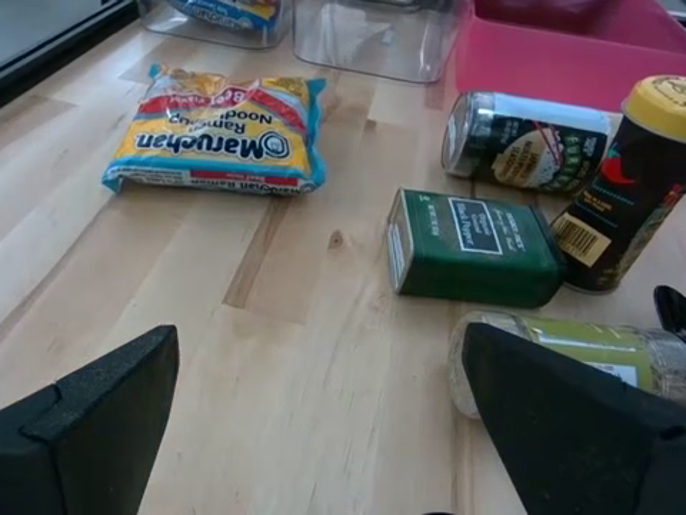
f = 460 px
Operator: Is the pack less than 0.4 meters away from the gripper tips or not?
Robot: Yep
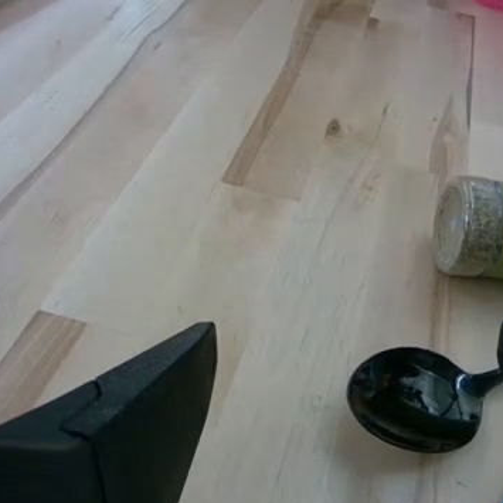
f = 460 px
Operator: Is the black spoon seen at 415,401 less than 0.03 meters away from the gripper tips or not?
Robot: Nope
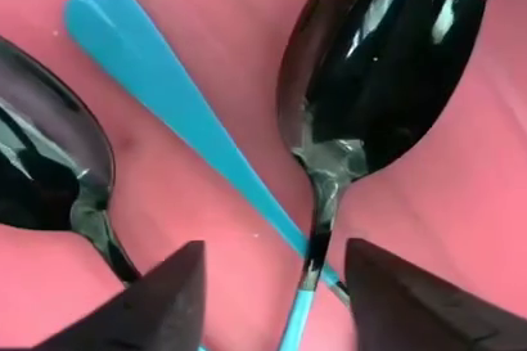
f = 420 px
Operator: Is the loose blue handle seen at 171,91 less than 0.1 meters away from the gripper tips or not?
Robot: Yep
